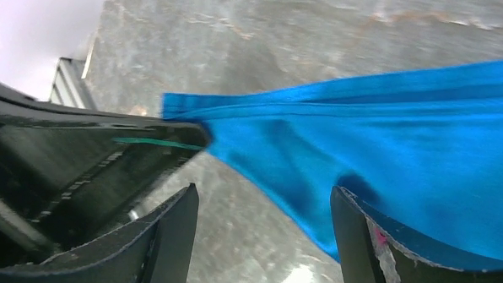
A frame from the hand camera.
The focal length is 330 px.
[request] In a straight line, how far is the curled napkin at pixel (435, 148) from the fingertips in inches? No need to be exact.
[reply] 3 inches
